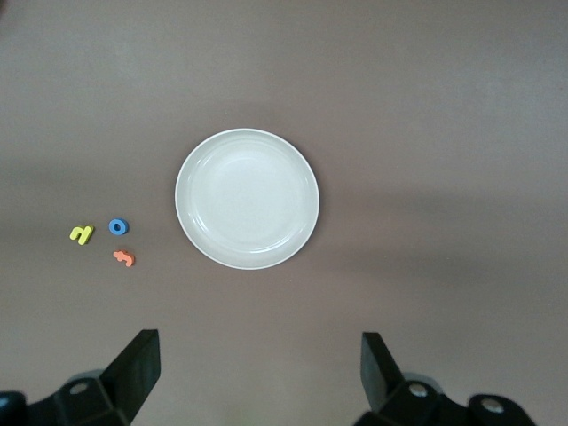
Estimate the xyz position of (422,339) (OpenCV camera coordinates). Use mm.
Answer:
(217, 199, 542)

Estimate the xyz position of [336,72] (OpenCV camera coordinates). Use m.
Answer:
(0.066, -0.185, 0.445)

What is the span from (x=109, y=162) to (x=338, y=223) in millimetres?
340

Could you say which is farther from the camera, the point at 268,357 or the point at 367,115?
the point at 268,357

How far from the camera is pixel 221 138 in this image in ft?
1.489

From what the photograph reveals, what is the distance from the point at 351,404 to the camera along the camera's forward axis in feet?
1.909

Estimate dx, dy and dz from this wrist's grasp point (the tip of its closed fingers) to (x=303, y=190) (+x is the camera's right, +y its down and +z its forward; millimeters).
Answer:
(35, -93, 309)

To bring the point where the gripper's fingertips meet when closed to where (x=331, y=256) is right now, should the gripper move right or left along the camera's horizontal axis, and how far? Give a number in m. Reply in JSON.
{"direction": "right", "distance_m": 0.078}

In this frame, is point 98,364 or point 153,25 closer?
point 153,25

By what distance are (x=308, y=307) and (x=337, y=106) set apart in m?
0.301

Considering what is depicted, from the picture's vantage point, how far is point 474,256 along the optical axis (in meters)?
0.502

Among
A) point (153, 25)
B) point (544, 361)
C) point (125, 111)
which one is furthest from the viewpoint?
point (544, 361)

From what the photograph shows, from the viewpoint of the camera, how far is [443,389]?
0.565 metres

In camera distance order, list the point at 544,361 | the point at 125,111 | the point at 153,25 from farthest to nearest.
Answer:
the point at 544,361
the point at 125,111
the point at 153,25

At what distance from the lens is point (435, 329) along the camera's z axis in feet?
1.760

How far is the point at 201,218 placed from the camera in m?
0.496

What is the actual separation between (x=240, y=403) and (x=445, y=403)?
57.3 centimetres

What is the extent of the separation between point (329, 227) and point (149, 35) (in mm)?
352

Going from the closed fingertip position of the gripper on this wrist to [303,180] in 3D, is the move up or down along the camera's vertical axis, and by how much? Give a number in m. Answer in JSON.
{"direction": "up", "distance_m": 0.106}

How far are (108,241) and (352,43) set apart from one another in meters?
0.449

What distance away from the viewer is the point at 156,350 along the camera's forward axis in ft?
0.486

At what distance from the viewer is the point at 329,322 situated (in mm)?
541

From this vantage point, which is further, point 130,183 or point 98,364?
point 98,364

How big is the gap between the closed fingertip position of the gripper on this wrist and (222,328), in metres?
0.419

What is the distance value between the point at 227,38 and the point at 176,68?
0.079 metres

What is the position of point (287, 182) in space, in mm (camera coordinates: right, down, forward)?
(2, -44, 476)

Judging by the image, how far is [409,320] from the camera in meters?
0.534
